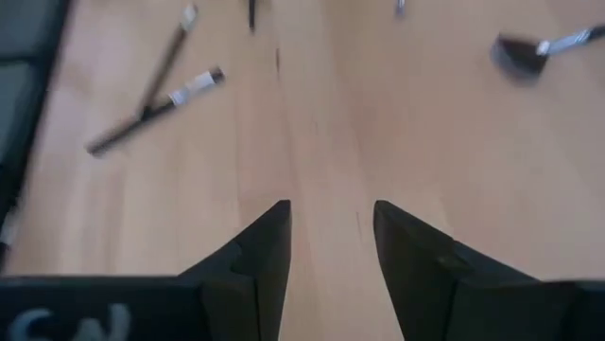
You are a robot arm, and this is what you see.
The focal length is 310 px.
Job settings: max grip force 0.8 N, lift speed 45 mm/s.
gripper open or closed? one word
open
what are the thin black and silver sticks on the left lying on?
a light wooden surface
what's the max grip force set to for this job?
The max grip force is set to 0.8 N.
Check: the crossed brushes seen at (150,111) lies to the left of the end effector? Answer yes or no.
Yes
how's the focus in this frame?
The image is soft and blurry overall.
